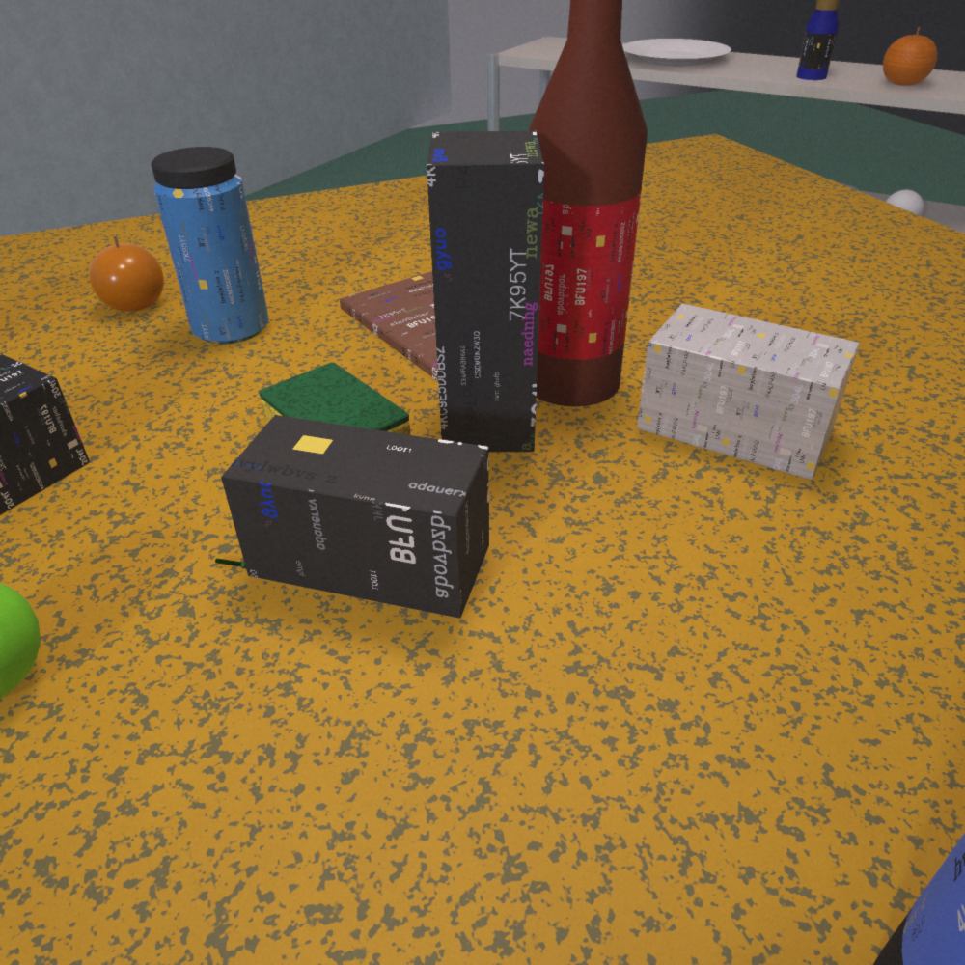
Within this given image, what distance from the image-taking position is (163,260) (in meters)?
0.823

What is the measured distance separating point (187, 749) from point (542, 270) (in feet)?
1.196

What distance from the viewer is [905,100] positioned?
3.663ft

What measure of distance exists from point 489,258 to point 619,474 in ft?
0.545

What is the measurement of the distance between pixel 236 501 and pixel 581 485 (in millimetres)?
219

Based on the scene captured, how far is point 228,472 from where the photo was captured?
0.412 meters

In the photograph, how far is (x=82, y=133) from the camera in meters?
3.057

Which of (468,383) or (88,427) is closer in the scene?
(468,383)

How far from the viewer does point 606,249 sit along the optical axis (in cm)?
52.0

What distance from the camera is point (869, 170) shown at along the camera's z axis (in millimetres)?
4044

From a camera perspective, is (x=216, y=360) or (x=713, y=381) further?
(x=216, y=360)

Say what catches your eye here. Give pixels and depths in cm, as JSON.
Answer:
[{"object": "jar", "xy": [210, 242], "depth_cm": 61.7}]

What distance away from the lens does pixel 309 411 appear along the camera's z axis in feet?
1.772

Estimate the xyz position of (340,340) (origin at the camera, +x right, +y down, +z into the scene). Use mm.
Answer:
(-122, -122, 680)

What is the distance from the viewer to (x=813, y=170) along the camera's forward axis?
13.304 feet

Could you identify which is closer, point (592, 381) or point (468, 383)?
point (468, 383)

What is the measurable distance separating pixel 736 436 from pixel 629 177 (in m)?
0.182

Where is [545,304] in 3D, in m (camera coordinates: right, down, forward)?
(0.044, -0.124, 0.551)
